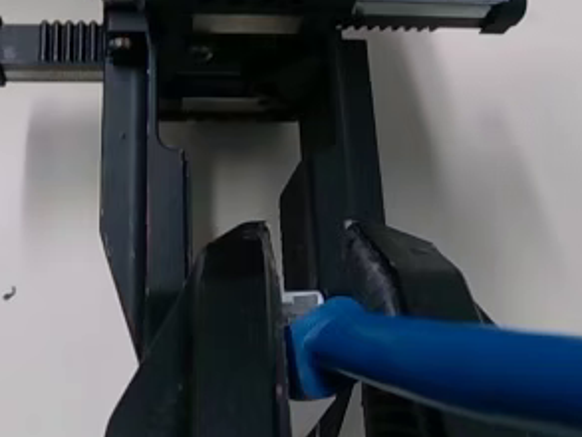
Point (147, 140) and point (449, 173): which is further from the camera?
Point (449, 173) is more distant.
Point (273, 368) and point (124, 239): which is further from the camera?
Point (124, 239) is more distant.
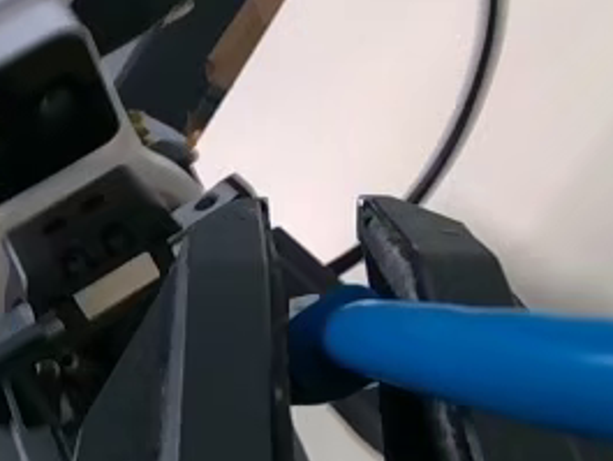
Point (579, 170) and point (130, 378): which is further from the camera?
Point (579, 170) is more distant.
Point (45, 202) and point (260, 376): which is further from the camera?
Point (45, 202) is more distant.
